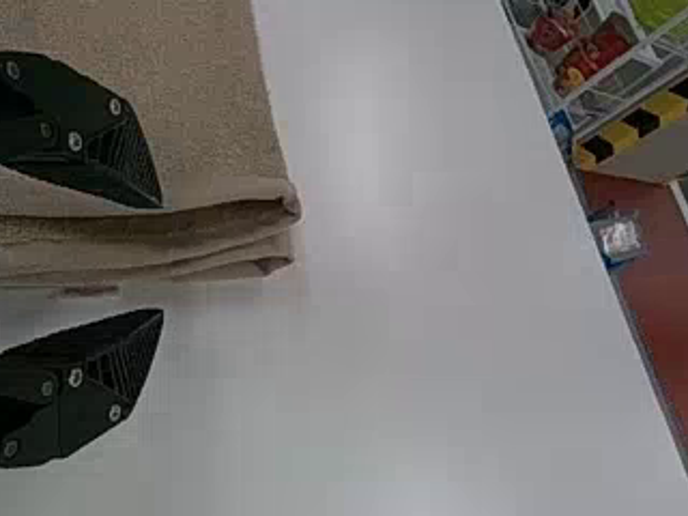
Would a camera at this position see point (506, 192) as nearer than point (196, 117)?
No

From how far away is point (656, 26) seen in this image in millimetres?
1253

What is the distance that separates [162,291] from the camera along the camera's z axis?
234 millimetres

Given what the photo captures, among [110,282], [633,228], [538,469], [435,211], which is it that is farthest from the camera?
[633,228]

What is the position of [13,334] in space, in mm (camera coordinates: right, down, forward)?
(-143, 33, 196)

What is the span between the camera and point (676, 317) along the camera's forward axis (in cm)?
219.6

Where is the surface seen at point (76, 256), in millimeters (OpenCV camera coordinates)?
(-122, 0, 207)

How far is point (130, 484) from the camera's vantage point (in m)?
0.196

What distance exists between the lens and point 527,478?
0.305 metres

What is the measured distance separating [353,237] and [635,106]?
206.1 centimetres

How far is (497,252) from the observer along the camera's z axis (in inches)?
14.79

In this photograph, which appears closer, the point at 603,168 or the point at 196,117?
the point at 196,117

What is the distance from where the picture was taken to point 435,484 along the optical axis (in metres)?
0.270

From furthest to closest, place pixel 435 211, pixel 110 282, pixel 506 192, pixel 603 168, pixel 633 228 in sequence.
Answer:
pixel 603 168 > pixel 633 228 > pixel 506 192 > pixel 435 211 > pixel 110 282

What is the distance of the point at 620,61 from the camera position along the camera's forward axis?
1.275 meters

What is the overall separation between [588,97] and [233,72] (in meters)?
1.478

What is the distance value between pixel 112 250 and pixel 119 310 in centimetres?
3.1

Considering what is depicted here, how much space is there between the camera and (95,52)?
257mm

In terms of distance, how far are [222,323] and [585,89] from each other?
145.7 cm

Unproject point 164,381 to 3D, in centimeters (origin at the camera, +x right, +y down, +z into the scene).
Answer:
(-8.6, 5.9, 21.9)

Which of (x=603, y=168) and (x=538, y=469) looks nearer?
(x=538, y=469)

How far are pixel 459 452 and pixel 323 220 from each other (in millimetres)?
166

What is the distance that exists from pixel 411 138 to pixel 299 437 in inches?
9.64
